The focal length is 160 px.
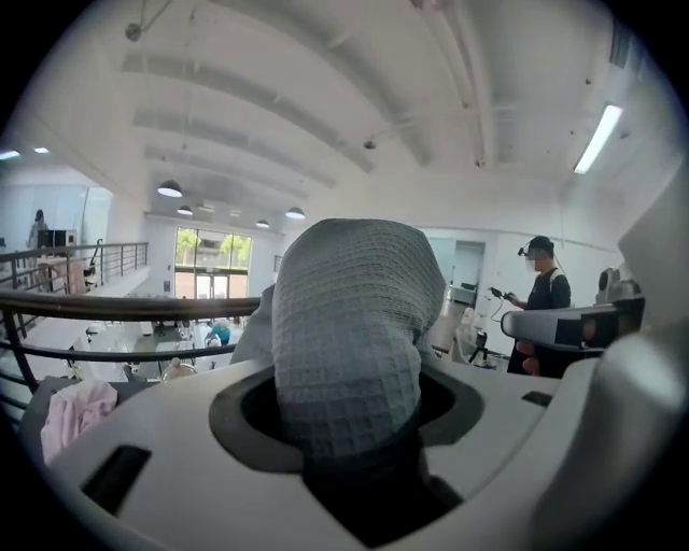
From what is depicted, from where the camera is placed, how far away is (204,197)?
4067mm

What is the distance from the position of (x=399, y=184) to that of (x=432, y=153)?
1.014m

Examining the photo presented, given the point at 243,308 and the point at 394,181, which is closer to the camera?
the point at 243,308

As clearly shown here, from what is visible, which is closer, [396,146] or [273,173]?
[396,146]

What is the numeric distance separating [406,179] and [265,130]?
325.7 centimetres

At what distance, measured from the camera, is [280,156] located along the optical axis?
132.44 inches

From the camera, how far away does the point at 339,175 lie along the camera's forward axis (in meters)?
4.348

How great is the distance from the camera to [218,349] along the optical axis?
0.543 metres

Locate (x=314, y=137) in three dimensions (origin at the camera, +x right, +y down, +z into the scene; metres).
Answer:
(-0.647, -2.760, 2.706)

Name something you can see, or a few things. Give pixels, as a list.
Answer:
- garment [348,334]

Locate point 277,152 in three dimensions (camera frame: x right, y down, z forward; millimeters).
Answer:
(-1700, -2952, 3259)

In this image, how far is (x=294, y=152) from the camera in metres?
3.293

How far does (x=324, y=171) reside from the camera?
4161mm

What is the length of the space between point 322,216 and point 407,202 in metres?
2.763

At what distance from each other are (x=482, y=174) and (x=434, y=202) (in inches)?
45.13

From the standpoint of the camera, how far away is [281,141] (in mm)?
2880

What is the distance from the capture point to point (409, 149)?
2.481 meters

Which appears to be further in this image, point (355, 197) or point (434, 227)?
point (355, 197)
